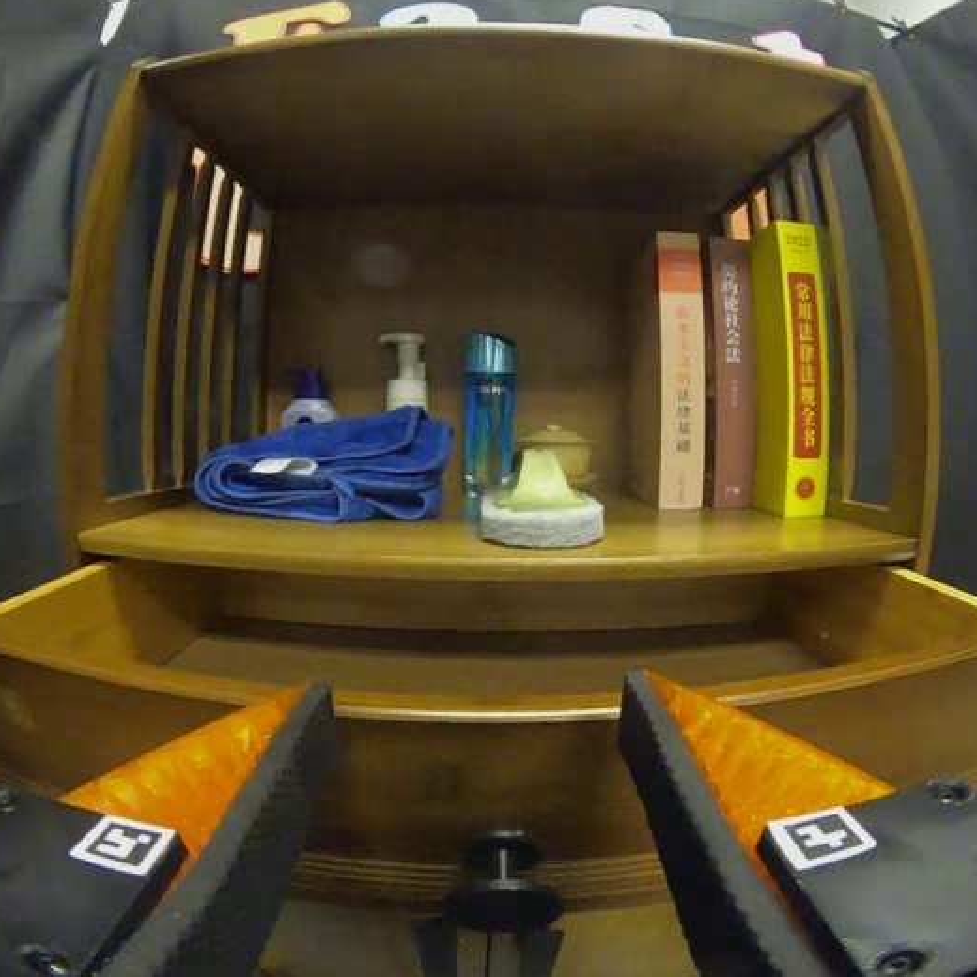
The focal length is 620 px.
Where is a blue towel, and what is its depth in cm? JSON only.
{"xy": [376, 455], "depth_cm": 45.5}
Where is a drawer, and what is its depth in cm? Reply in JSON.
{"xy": [444, 765], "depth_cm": 17.7}
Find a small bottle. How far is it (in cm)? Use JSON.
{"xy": [485, 346], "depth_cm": 60.9}
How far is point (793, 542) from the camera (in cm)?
34.9
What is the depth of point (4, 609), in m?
0.242
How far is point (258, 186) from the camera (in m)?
0.590
